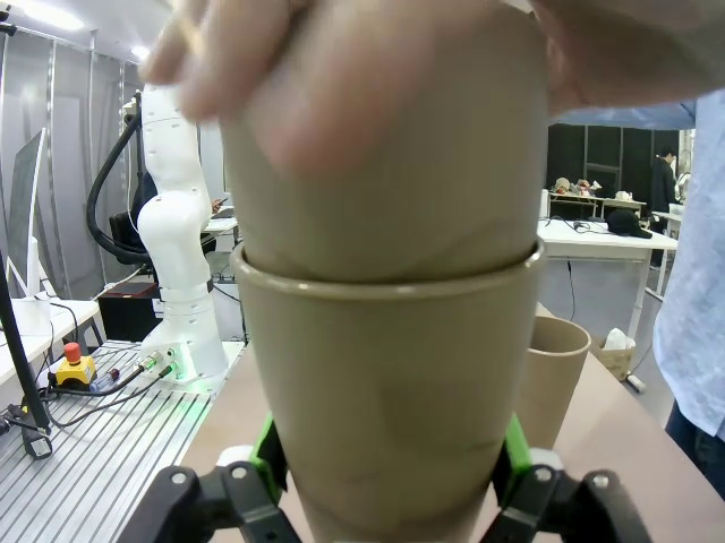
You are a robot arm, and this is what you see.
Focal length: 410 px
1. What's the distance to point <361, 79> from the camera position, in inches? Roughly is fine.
About 2 inches.
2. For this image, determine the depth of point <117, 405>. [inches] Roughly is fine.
About 27 inches.
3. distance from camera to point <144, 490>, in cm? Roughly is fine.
About 49 centimetres.
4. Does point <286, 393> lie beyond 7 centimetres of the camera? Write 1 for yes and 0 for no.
1
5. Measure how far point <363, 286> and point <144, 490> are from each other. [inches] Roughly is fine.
About 24 inches.
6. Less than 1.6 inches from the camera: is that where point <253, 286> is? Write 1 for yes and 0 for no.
0
